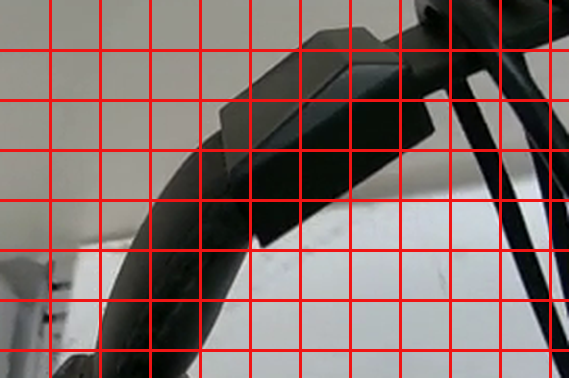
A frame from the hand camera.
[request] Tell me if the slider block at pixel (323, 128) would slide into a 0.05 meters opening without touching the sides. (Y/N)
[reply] Y
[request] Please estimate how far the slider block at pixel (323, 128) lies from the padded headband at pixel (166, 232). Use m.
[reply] 0.025 meters
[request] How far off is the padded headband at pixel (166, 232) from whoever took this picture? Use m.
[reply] 0.111 meters
